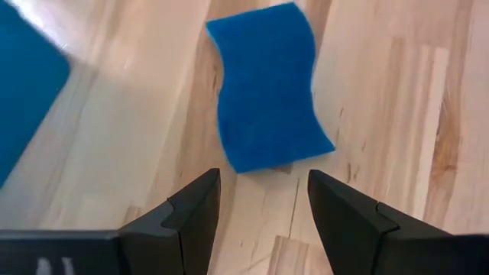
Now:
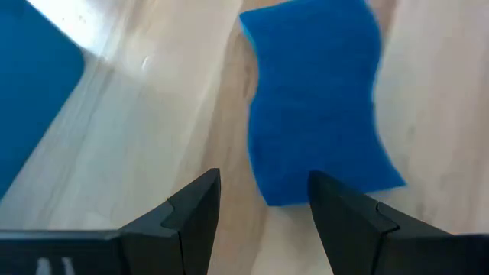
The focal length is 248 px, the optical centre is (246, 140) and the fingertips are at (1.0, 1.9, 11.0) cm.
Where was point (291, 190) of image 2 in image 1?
[253, 159]
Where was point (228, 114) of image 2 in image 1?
[200, 104]
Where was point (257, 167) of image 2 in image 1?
[227, 144]
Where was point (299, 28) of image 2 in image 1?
[254, 34]
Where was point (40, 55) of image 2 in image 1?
[33, 61]
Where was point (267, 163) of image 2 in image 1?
[234, 139]
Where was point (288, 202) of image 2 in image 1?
[252, 169]
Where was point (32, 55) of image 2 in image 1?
[27, 62]
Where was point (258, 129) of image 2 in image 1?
[226, 114]
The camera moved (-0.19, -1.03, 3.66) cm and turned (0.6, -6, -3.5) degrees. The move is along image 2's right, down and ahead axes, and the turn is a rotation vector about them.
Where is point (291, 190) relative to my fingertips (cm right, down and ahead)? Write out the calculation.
In image 1: (253, 159)
Lens distortion: small
Corrected for the turn = (253, 159) rotated by (-0.6, 6, 3.5) degrees = (278, 163)
Disparity in y = 163 - 190 = -27 px
Pixels from centre = 163 - 140 = 23 px
Depth = (focal length * move down - pixels from centre * move ahead) / disparity = (248 * (-1.03) - 23 * 3.66) / (-27) = (-255.44 - 84.18) / (-27) = -339.62 / (-27) = 12.6 cm
Right of the camera = (x - centre x) * depth / focal length = (291 - 246) * 12.6 / 248 = 2.3 cm
Down from the camera = (y - centre y) * depth / focal length = (190 - 140) * 12.6 / 248 = 2.5 cm
Offset = (right, down, depth) - fingertips = (2.3, 2.5, 12.6) - (1.0, 1.9, 11.0) = (1.3, 0.6, 1.6) cm
Between the fingers? maybe
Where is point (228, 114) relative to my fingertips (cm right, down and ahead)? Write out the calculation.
In image 1: (200, 104)
Lens distortion: small
Corrected for the turn = (200, 104) rotated by (-0.6, 6, 3.5) degrees = (229, 105)
Disparity in y = 105 - 114 = -9 px, too small to triangulate
Depth by eye ~ 14.8 cm
Right of the camera = (x - centre x) * depth / focal length = (228 - 246) * 14.8 / 248 = -1.1 cm
Down from the camera = (y - centre y) * depth / focal length = (114 - 140) * 14.8 / 248 = -1.6 cm
Offset = (right, down, depth) - fingertips = (-1.1, -1.6, 14.8) - (1.0, 1.9, 11.0) = (-2.1, -3.5, 3.8) cm
Between the fingers? no
